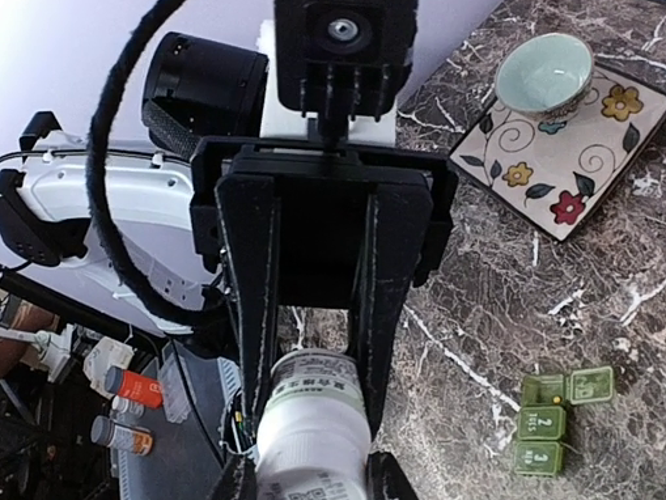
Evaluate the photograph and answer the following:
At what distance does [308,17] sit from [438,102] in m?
0.571

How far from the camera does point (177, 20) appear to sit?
1.789 ft

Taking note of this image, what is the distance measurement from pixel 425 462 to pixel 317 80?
393mm

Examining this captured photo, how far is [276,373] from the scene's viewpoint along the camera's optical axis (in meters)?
0.122

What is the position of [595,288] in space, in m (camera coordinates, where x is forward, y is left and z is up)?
(0.365, -0.242, -0.036)

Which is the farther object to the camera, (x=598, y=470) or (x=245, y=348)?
(x=598, y=470)

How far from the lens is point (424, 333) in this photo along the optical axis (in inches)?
18.71

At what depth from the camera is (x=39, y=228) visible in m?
0.326

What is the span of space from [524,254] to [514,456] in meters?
0.200

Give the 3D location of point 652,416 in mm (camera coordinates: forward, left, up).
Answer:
(282, -258, -133)

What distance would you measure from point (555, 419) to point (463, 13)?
65.0 centimetres

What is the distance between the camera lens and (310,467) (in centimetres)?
8.3

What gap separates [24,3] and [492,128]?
0.648 meters

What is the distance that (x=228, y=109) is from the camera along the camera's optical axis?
216 millimetres

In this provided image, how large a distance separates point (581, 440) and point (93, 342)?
1.286 meters

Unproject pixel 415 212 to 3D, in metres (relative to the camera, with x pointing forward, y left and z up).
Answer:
(0.144, -0.027, 0.012)

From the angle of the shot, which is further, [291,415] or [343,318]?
[343,318]

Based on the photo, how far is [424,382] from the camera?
0.447m

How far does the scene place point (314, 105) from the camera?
12.7 cm

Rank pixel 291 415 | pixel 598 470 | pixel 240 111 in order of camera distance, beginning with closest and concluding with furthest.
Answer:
pixel 291 415 → pixel 240 111 → pixel 598 470

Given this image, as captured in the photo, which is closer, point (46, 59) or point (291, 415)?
point (291, 415)

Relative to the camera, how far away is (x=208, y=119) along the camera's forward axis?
220 millimetres

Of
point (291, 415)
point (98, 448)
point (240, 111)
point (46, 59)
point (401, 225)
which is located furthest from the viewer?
point (98, 448)
